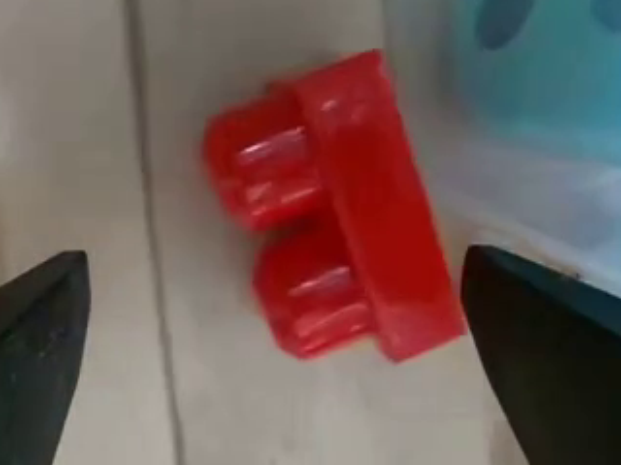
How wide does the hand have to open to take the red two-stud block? 37 mm
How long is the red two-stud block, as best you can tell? 55 mm
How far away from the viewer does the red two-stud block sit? 127 mm
